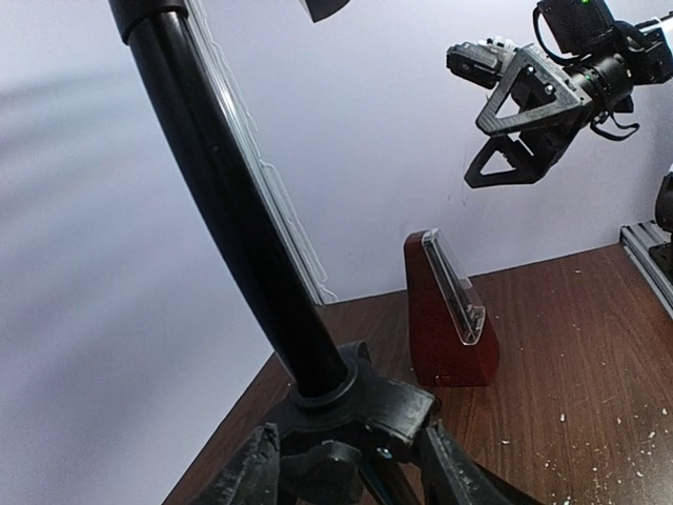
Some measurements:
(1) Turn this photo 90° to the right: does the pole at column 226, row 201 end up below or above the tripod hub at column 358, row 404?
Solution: Above.
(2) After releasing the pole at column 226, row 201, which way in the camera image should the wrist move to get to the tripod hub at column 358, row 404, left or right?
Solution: Right.
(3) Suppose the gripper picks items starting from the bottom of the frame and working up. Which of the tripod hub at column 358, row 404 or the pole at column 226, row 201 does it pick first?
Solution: The tripod hub.
